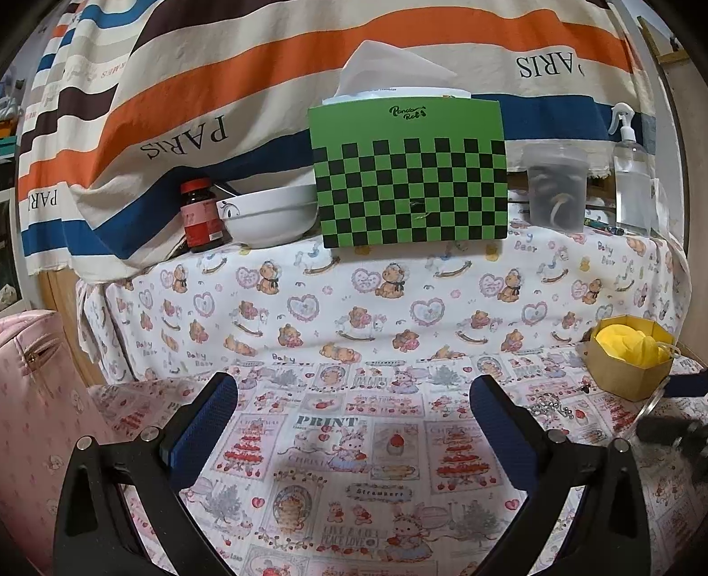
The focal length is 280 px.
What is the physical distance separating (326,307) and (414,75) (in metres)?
0.28

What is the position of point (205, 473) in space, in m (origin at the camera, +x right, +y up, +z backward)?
(-0.119, -0.147, -0.160)

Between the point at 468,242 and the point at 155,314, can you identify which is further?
the point at 155,314

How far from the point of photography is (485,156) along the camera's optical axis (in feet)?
0.66

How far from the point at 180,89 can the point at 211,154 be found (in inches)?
4.03

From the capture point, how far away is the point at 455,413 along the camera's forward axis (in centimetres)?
21.2

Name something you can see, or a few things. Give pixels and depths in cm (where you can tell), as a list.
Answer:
- clear tub (557, 194)
- green checkered box (411, 176): 21.4 cm
- spray bottle (631, 176)
- red-capped jar (200, 216): 31.8 cm
- white bowl (268, 216): 25.5 cm
- pink bag (26, 400)

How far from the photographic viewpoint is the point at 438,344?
0.29 m

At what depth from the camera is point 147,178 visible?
261 mm

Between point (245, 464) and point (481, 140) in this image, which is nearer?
point (245, 464)

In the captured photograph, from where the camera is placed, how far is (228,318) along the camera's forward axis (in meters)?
0.31

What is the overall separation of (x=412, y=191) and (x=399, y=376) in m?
0.18

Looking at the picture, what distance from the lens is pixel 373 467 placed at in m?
0.17

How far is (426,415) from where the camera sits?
0.707ft

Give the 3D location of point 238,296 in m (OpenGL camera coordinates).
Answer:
(-0.133, -0.009, -0.296)

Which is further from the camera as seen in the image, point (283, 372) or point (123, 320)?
point (123, 320)

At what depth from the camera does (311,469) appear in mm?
168

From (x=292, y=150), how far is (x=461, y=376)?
1.146 feet
